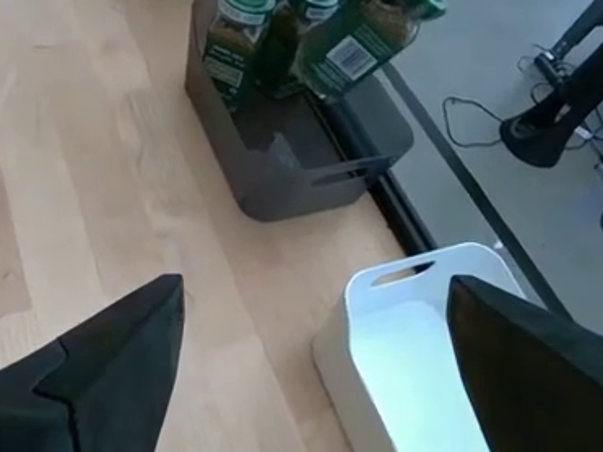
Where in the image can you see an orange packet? not in view
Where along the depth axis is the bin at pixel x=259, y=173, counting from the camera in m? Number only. 0.40
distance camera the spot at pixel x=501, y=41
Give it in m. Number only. 2.58
